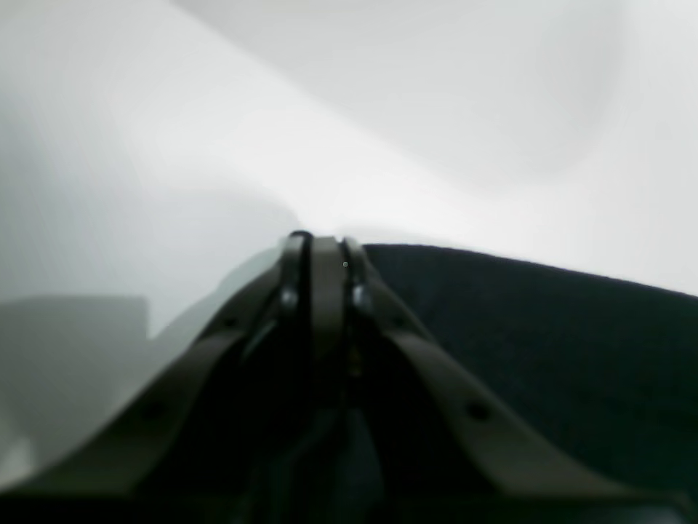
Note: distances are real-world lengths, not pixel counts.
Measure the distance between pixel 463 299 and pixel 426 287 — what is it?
1.3cm

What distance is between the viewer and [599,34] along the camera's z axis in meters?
0.163

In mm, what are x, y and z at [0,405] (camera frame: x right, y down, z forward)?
(-117, 48, 122)

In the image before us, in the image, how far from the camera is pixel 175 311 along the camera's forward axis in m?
0.130

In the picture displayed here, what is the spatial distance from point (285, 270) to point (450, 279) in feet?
0.206

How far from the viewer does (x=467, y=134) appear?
0.152 metres

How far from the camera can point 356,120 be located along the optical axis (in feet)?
0.482

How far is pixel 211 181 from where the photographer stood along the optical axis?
13.7 centimetres

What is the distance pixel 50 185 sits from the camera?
0.130 metres

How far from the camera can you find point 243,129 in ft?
0.463

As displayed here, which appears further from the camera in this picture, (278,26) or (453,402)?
(278,26)

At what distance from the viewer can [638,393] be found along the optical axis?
0.142 metres

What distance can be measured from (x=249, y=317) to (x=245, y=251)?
56mm

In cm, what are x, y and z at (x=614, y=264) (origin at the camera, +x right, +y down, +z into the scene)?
(9.5, 0.1, 15.0)

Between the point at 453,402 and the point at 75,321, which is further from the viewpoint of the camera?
the point at 75,321

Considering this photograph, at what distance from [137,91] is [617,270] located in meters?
0.185

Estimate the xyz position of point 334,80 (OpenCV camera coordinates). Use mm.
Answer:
(-6, -67, 148)

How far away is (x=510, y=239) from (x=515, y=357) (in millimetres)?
42

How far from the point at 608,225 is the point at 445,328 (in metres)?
0.076

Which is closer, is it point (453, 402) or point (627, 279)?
point (453, 402)

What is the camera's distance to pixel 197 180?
0.449 ft
